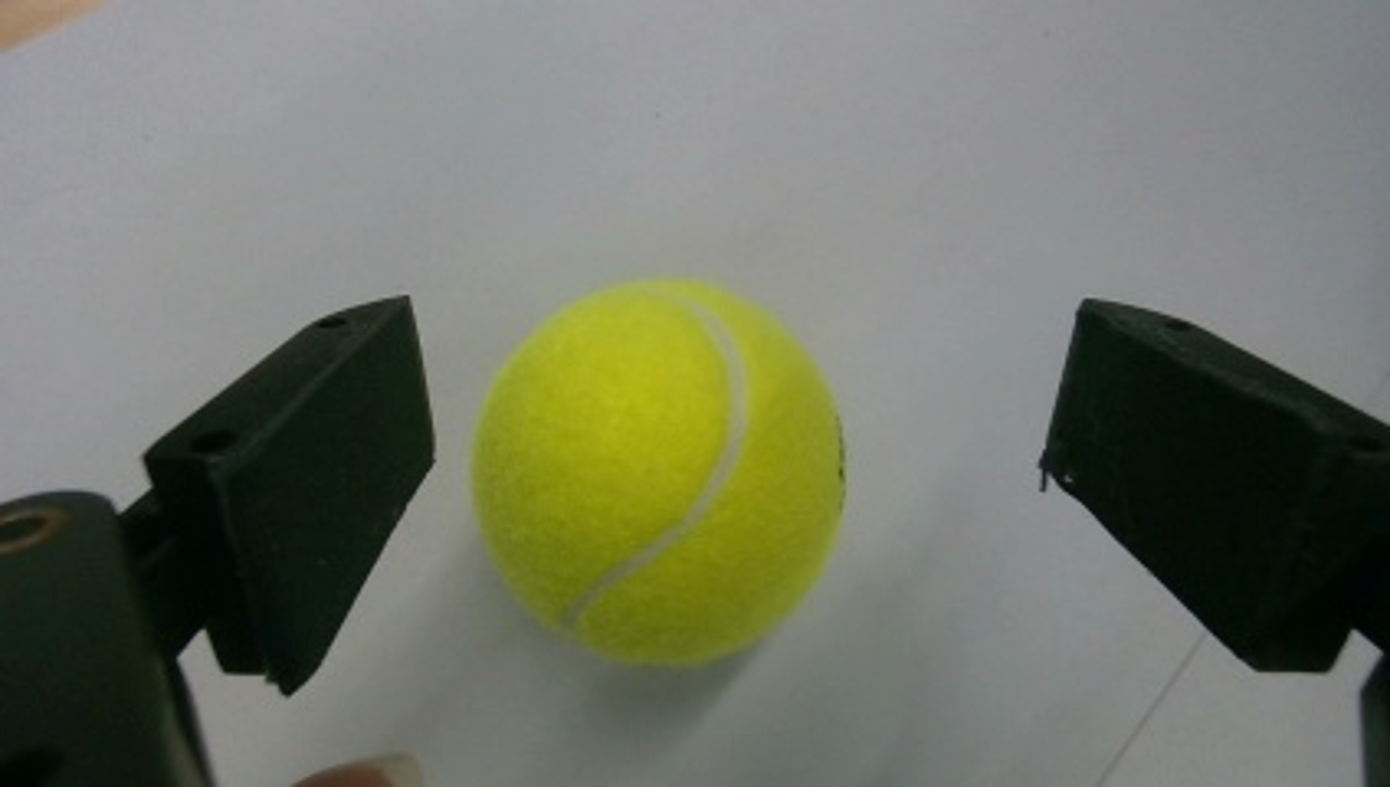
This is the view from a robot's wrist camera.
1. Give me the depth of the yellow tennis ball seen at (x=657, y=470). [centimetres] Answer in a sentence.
The camera sees the yellow tennis ball seen at (x=657, y=470) at a depth of 9.8 centimeters.
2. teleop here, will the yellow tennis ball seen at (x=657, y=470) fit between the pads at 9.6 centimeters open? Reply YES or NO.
YES
